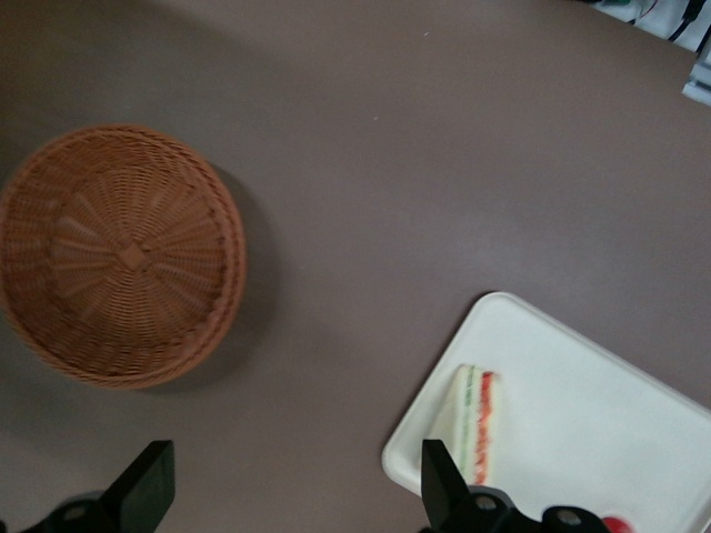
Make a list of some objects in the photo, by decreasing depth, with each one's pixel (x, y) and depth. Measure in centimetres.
white tray: [580, 424]; 51.1 cm
brown wicker basket: [123, 265]; 51.0 cm

